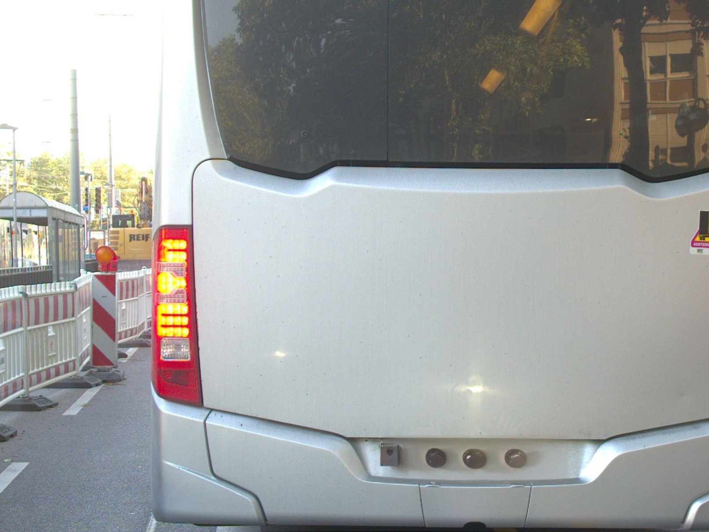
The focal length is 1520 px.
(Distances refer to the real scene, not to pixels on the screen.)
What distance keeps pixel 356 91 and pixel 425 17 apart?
0.38 metres

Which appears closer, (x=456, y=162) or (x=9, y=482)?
(x=456, y=162)

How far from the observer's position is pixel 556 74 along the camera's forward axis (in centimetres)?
568

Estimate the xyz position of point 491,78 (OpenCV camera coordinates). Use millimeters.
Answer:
(515, -699, 5688)

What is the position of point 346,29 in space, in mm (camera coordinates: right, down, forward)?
(-32, -887, 5720)

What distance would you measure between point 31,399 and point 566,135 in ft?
29.6

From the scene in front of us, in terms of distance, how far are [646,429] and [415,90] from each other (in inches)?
60.5

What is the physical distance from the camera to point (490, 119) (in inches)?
223

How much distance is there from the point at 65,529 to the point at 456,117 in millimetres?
3616

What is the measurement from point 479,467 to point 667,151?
1.37 m

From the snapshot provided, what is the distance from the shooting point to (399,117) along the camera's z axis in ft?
18.6

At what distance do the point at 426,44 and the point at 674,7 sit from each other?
934 mm

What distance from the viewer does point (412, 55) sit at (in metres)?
5.65

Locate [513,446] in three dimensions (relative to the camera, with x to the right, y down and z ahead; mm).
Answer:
(594, 672, 5677)

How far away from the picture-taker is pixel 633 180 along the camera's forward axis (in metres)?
5.72

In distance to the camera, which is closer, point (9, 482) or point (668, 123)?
point (668, 123)

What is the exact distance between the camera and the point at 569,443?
568 centimetres

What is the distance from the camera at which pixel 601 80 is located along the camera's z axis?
5.67 metres

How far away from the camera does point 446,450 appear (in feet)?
18.7

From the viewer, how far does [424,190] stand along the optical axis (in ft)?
18.6
